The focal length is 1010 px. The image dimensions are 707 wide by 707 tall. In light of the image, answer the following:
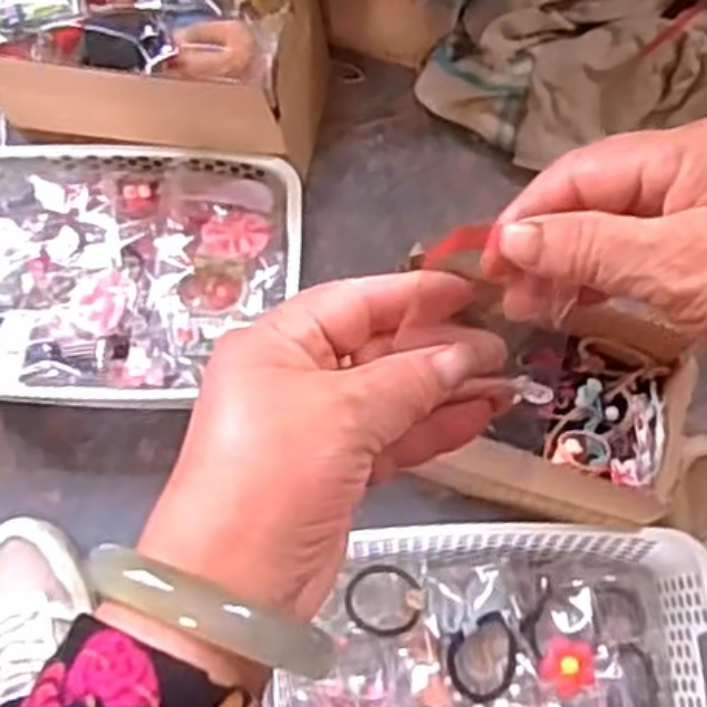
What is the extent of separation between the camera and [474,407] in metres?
0.335

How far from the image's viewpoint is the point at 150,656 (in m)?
0.263

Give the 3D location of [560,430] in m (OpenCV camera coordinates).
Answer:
(0.140, 0.050, 0.692)

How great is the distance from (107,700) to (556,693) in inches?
20.44

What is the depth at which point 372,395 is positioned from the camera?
0.974 ft

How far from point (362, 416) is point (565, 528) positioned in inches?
18.04

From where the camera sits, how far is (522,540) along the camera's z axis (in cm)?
73.0

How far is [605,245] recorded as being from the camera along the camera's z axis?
0.285m

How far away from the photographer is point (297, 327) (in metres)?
0.310

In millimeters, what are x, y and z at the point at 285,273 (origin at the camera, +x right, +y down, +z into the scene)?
(-51, -63, 759)

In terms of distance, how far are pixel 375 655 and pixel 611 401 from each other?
0.786ft

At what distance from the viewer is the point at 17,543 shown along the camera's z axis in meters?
0.747

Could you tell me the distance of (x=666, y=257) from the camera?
275mm

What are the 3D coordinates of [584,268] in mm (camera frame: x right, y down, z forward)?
(67, -25, 290)

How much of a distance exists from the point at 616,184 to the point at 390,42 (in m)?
0.586

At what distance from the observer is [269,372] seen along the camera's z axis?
0.296m

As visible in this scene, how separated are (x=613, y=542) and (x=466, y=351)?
42.0 centimetres
